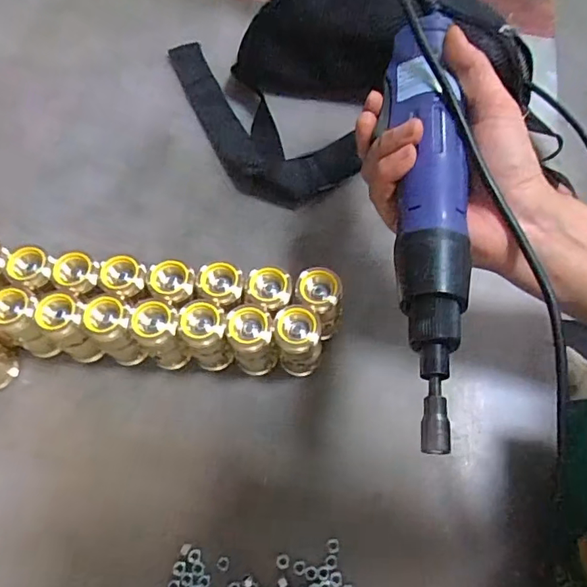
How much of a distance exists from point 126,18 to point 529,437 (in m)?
0.551

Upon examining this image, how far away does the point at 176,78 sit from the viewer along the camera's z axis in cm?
51.5

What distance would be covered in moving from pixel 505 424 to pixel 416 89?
257 millimetres

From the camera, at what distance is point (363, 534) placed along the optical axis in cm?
34.9

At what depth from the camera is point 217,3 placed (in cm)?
55.0

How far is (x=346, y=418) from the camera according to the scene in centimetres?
38.4

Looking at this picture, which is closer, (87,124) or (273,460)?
(273,460)

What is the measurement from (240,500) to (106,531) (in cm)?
8.8

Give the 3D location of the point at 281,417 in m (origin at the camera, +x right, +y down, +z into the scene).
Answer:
(-0.008, 0.090, 0.379)

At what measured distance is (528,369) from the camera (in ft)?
1.347

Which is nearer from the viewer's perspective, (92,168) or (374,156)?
(374,156)

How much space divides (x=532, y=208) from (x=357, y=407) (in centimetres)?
19.0

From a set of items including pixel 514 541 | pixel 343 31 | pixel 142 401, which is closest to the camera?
pixel 514 541

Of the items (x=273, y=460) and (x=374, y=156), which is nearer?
(x=374, y=156)

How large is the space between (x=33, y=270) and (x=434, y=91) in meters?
0.286

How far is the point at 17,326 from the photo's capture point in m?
0.366

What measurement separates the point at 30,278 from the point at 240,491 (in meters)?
0.205

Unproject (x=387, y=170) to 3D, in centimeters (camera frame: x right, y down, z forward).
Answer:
(5.0, -6.5, 27.4)

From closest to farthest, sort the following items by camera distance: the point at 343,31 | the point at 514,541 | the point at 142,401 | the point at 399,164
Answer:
the point at 399,164 → the point at 514,541 → the point at 142,401 → the point at 343,31

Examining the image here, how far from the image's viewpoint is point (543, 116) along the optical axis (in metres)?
0.473

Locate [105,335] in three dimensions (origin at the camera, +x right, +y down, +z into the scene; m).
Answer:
(-0.125, 0.029, 0.357)

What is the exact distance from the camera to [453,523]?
0.352 m

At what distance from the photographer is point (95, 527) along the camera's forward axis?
349mm
